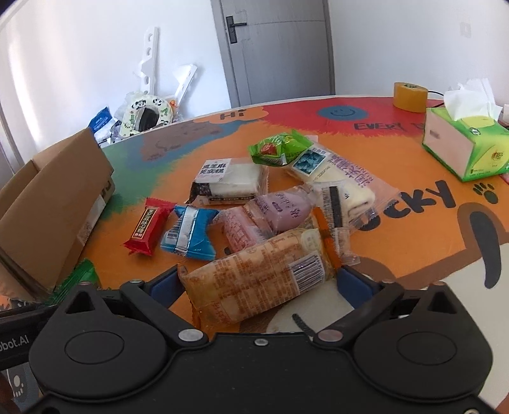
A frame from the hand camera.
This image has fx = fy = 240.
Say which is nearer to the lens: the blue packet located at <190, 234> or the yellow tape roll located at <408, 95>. That would be the blue packet.
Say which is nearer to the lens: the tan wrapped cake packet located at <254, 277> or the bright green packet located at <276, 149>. That would be the tan wrapped cake packet.
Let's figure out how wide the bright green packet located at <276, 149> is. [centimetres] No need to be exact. It's about 3 centimetres across.
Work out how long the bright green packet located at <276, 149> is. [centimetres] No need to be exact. About 6 centimetres, I think.
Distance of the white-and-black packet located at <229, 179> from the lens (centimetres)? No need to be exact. The depth is 22 centimetres.
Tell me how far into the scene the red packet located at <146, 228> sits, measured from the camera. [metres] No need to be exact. Close to 0.19 metres.
